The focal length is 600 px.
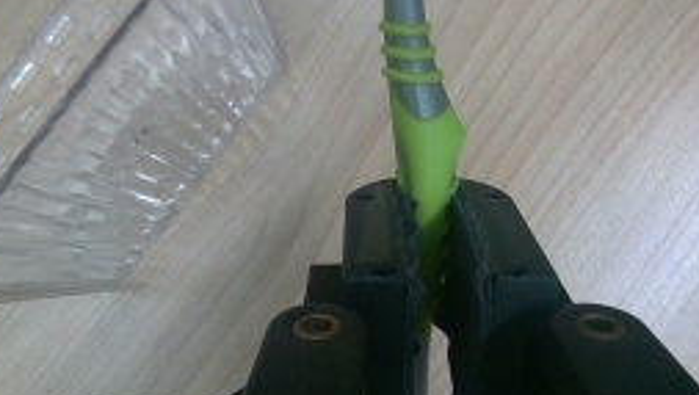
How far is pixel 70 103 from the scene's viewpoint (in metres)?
0.113

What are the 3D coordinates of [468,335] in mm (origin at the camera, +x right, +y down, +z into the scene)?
(17, 19, 83)

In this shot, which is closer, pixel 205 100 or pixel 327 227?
pixel 205 100

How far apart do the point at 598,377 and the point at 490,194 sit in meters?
0.045

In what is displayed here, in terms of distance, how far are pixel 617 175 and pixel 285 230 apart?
10.5 centimetres

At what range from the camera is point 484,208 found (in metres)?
0.096

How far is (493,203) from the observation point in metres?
0.098

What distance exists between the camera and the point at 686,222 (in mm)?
181

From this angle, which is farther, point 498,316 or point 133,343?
point 133,343

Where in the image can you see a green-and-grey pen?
(415, 59)

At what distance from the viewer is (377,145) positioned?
192mm

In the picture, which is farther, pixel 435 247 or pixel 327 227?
pixel 327 227

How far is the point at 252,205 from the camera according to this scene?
0.193m

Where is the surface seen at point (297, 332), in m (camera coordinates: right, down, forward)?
(-0.006, 0.017, 0.074)

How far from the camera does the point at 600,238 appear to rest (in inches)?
7.17

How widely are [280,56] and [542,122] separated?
0.086 metres

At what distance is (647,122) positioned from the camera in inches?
7.34

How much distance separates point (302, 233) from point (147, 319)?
0.056m
